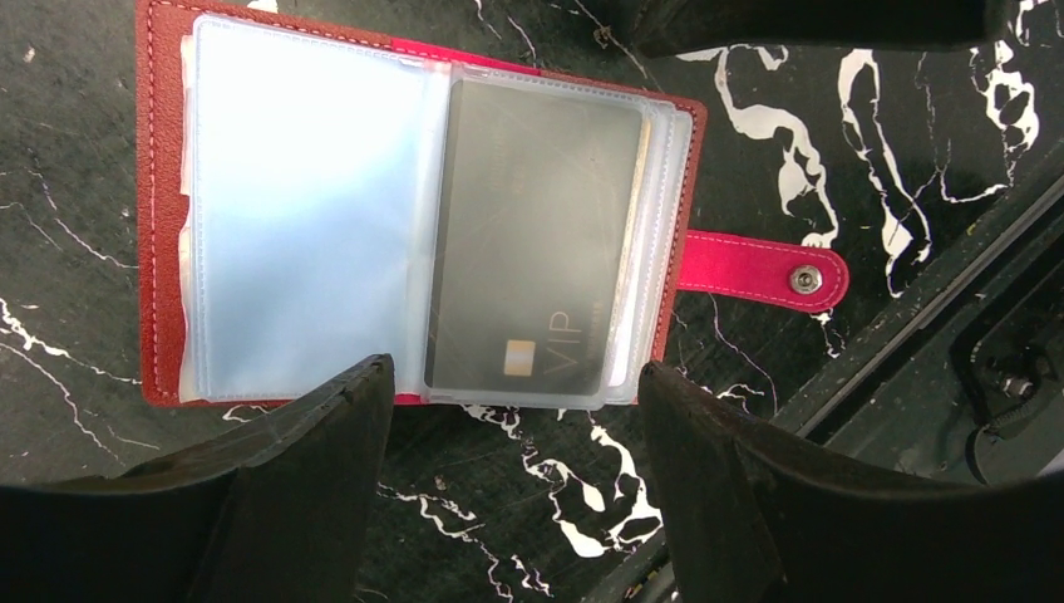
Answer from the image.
Check the length of the dark grey VIP card seen at (545, 150).
A: 8.5 centimetres
B: 15.5 centimetres
A
would the dark grey VIP card seen at (545, 150) be more than 10 centimetres across
A: Yes
B: No
B
How far from the camera would you say the red card holder seen at (725, 264) is?
A: 29.7 centimetres
B: 19.1 centimetres
C: 12.3 centimetres
D: 7.9 centimetres
B
